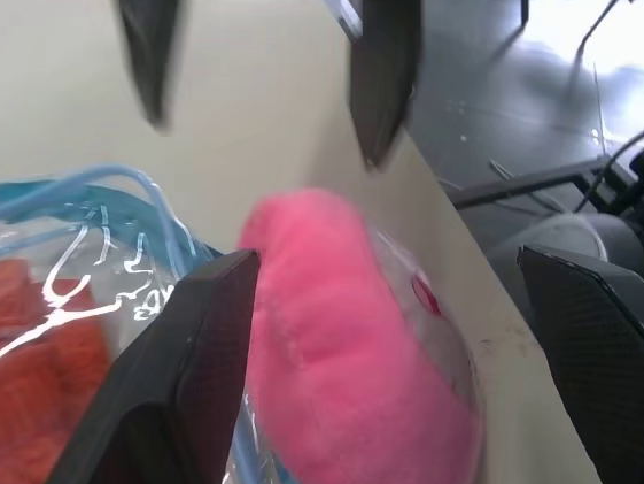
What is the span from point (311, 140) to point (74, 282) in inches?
6.35

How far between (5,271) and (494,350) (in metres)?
0.212

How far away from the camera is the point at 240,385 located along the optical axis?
8.6cm

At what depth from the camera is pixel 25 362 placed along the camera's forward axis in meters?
0.169

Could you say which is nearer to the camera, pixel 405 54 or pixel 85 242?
pixel 405 54

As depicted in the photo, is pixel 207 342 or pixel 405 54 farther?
pixel 405 54

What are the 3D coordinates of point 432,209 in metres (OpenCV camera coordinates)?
(0.064, -0.019, 0.261)

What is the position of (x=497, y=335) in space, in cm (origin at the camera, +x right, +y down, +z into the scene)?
(8.2, 4.4, 21.0)

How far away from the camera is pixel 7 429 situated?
0.157 meters

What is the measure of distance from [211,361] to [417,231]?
19.6 centimetres

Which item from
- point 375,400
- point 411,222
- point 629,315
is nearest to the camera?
point 629,315

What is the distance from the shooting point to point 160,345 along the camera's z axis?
6.3cm

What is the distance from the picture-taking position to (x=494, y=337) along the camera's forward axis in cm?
20.9

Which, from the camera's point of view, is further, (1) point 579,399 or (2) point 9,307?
(2) point 9,307

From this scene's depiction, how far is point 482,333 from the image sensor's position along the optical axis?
8.29 inches

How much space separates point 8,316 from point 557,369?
0.632 feet

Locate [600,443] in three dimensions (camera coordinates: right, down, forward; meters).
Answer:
(0.044, 0.032, 0.070)

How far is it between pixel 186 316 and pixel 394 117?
3.21 inches

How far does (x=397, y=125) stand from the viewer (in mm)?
124

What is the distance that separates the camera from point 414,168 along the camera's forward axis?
28.1 centimetres

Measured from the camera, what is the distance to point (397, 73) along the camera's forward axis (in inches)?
4.81

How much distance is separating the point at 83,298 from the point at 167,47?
0.121 metres

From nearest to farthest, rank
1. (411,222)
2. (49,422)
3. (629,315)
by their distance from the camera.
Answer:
(629,315) → (49,422) → (411,222)
